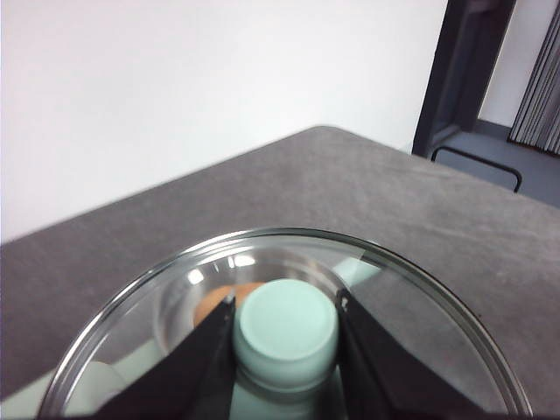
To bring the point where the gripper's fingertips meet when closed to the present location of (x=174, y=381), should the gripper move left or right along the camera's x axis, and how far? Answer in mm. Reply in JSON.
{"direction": "left", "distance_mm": 22}

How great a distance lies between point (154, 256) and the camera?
21.51 inches

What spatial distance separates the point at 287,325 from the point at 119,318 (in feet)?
0.28

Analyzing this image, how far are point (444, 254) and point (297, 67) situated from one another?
0.50 meters

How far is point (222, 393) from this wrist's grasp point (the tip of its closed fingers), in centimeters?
3.3

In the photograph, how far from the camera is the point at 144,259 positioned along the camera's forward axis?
54.0 centimetres

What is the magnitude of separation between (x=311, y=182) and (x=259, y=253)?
573mm

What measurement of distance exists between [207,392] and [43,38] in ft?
1.81

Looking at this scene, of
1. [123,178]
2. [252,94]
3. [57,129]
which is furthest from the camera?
[252,94]

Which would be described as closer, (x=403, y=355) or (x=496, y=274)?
(x=403, y=355)

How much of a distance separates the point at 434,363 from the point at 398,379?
89 mm

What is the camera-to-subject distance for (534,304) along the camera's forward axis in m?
0.53

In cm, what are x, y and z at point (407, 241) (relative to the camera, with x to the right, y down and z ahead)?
(18.9, 4.8, 62.3)

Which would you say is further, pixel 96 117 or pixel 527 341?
pixel 96 117

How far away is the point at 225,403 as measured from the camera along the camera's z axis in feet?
0.34

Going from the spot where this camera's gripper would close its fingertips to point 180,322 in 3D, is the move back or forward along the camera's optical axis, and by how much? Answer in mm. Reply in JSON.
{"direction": "forward", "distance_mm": 41}

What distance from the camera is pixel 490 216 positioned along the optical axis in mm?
701

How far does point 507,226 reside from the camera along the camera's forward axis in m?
0.68

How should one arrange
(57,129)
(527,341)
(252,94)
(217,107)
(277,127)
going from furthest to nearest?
(277,127) → (252,94) → (217,107) → (57,129) → (527,341)

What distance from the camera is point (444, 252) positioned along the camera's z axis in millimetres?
607

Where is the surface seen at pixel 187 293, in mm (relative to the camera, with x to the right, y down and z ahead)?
(-43, 36, 173)

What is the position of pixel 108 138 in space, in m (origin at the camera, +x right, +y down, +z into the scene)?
(-0.270, -0.109, 0.605)

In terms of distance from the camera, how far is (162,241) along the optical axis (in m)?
0.57

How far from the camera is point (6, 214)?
0.54 meters

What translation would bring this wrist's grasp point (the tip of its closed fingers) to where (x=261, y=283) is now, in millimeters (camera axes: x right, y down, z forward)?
(-13, 4, 59)

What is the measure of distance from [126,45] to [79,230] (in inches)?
10.83
